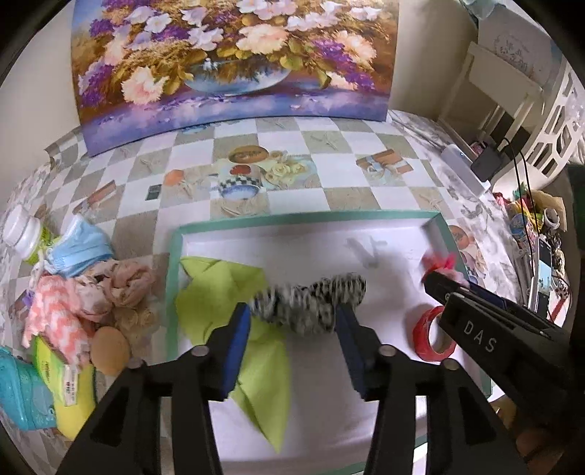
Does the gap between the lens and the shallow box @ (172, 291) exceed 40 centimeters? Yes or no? no
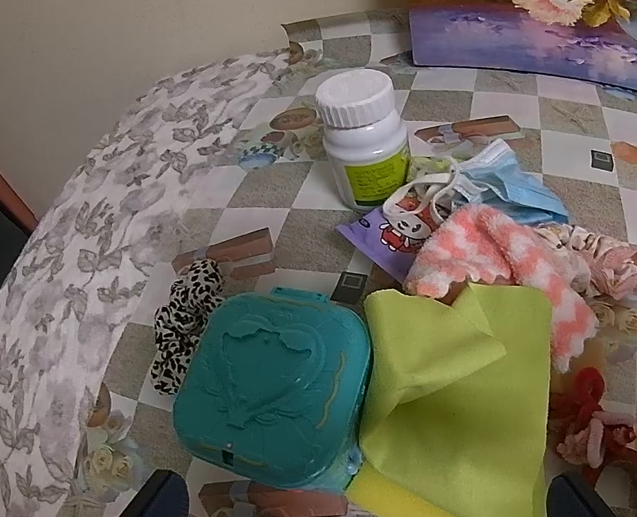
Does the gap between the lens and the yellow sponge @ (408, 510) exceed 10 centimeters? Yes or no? yes
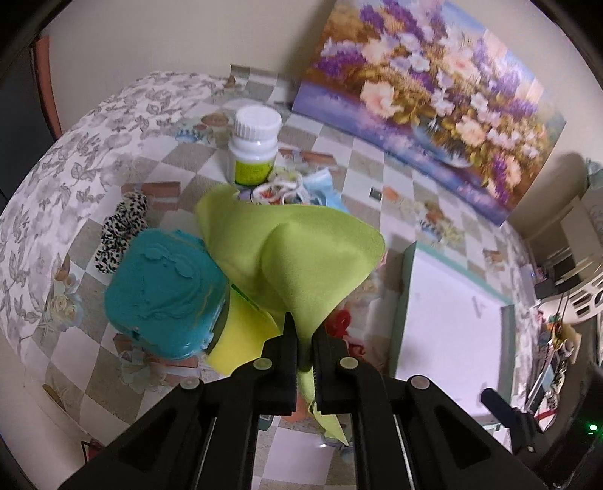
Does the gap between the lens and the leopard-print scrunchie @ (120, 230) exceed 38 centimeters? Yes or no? no
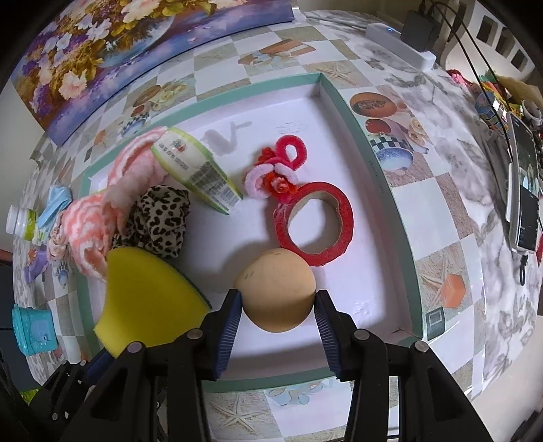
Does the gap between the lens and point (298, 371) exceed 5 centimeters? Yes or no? yes
